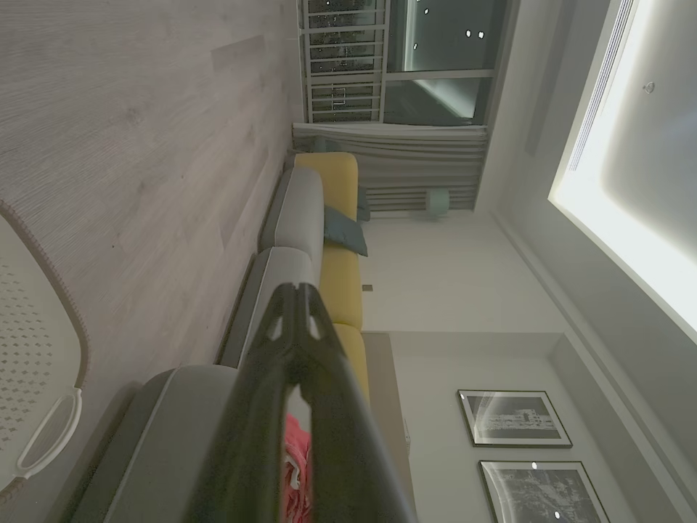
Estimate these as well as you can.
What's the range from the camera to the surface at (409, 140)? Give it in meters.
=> 4.21 meters.
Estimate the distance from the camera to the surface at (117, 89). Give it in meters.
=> 0.74 meters.
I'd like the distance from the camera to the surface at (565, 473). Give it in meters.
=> 2.51 meters.
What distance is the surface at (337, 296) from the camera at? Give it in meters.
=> 2.60 meters.
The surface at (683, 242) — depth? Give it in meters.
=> 2.85 meters.
